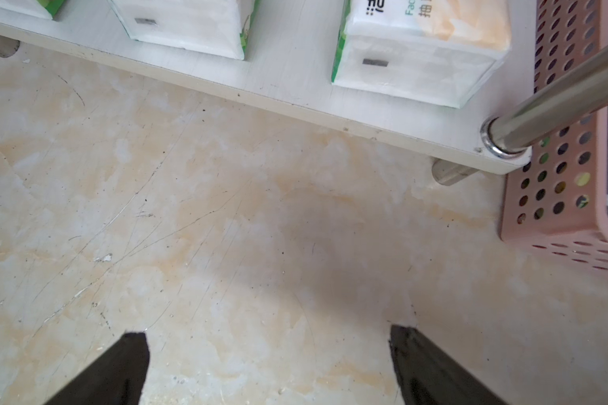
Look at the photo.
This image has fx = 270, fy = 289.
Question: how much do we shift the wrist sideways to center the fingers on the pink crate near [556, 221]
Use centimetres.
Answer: Something like 20 cm right.

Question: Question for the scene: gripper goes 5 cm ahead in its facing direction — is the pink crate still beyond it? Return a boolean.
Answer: true

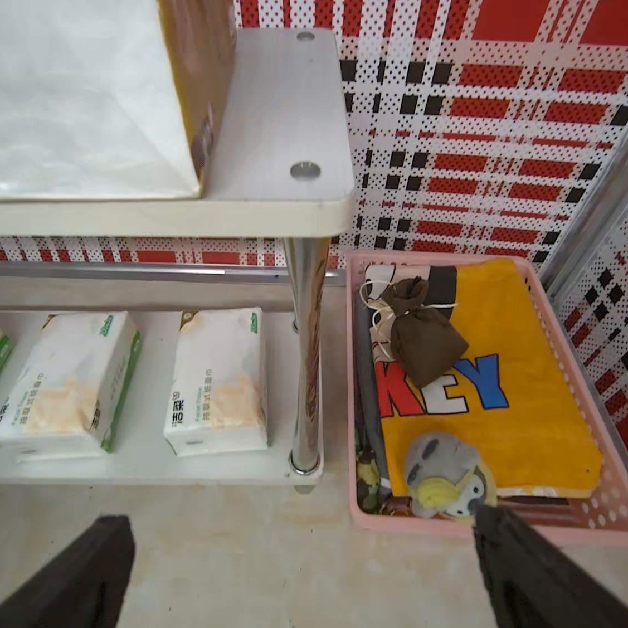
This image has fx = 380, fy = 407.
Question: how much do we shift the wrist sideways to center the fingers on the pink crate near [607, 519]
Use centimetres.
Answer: Something like 29 cm right.

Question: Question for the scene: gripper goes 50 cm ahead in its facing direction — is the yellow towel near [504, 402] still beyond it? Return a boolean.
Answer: false

